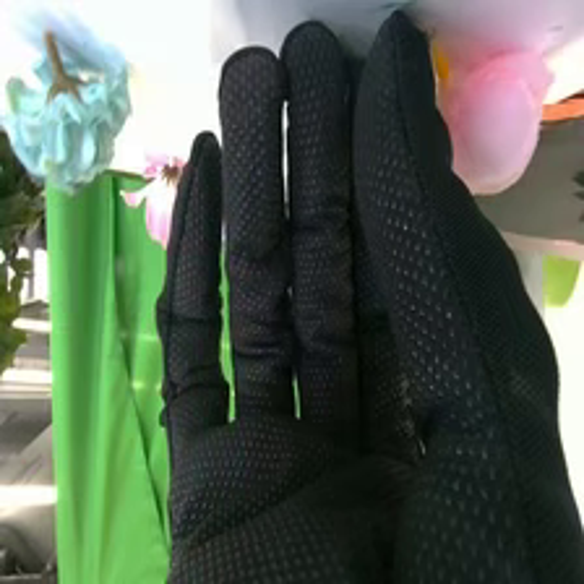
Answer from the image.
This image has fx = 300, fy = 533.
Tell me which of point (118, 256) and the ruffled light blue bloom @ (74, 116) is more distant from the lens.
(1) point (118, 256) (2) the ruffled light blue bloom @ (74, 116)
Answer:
1
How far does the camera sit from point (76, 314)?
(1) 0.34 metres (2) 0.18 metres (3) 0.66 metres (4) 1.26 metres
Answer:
4
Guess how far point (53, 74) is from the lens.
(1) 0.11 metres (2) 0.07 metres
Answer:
1
